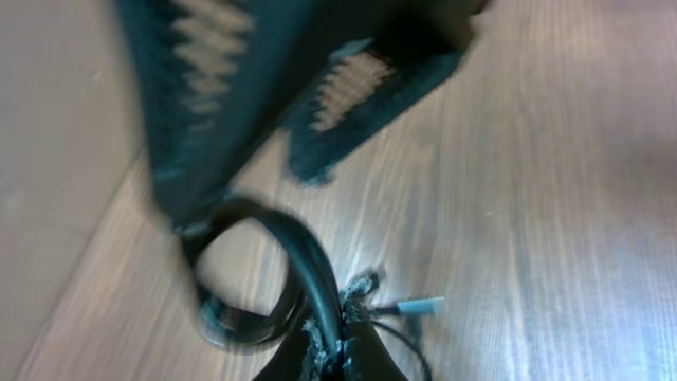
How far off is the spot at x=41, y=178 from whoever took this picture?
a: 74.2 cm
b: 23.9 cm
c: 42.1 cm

c

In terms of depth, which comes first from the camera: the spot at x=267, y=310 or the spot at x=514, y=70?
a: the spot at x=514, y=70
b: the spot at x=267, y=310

b

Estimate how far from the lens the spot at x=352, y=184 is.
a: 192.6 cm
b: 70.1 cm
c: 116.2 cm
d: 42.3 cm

d

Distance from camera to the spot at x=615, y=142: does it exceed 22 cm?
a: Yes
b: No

a

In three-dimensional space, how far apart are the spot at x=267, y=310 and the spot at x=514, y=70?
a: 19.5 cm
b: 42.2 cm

b

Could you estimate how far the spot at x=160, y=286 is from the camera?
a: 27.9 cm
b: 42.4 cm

b

